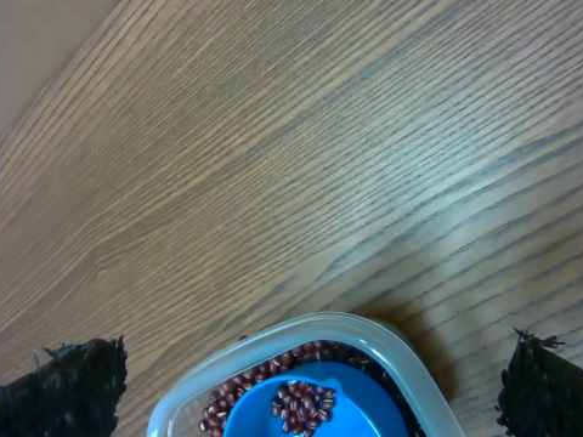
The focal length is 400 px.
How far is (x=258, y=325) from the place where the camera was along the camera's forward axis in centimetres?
26.6

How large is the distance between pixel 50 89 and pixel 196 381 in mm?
299

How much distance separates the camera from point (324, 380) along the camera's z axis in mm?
176

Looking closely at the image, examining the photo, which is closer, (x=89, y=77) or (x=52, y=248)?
(x=89, y=77)

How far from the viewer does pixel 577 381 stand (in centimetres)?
6.9

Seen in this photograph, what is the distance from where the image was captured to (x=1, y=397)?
67mm

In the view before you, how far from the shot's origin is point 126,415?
0.328 m

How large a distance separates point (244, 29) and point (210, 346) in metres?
0.220

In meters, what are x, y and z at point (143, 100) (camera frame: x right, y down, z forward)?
(-0.112, -0.090, 0.307)

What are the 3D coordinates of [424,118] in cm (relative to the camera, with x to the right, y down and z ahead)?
(7.4, -5.5, 21.3)

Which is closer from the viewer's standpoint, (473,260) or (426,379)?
(426,379)

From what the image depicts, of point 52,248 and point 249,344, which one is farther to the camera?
point 52,248

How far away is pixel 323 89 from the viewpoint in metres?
0.240

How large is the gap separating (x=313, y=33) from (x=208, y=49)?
0.081 m

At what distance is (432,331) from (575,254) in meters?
0.082

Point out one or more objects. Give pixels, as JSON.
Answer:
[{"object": "clear plastic tub", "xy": [335, 327]}]

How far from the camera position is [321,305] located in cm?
24.4

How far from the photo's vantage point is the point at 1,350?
1.321 feet
